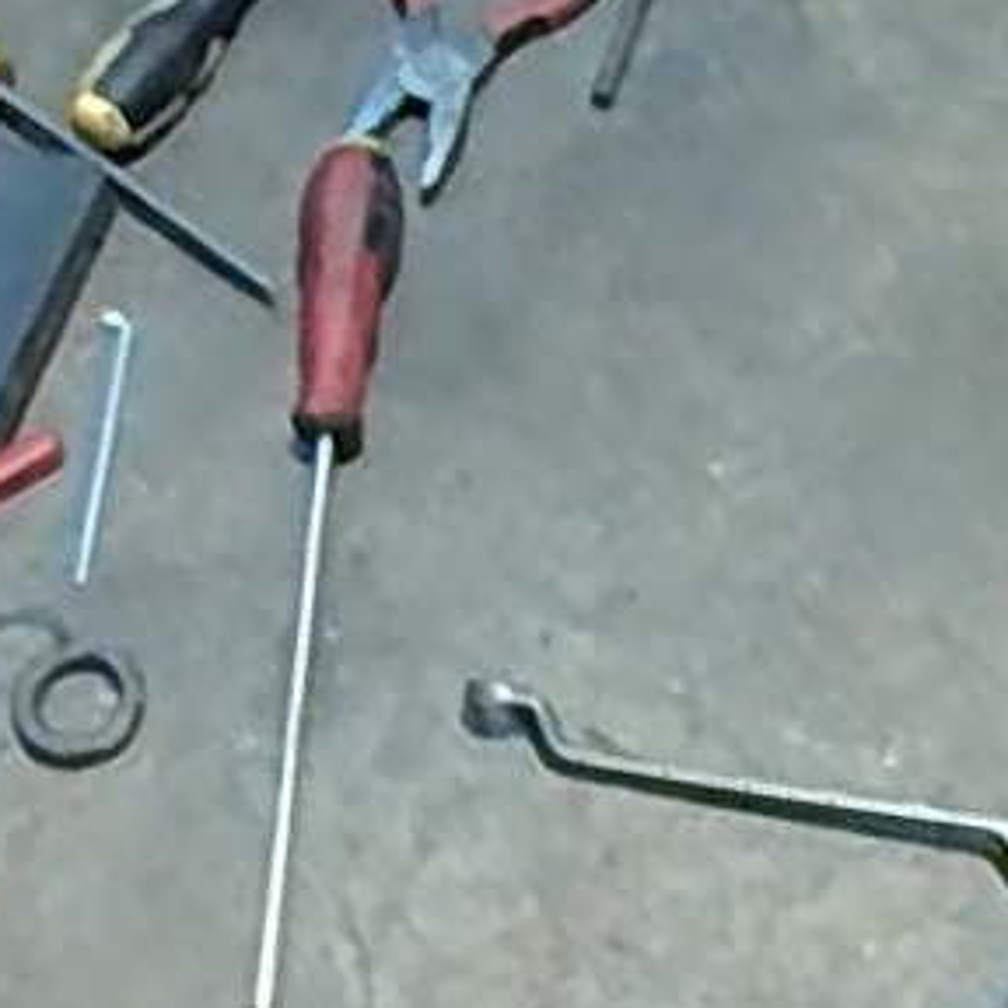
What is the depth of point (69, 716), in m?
0.701
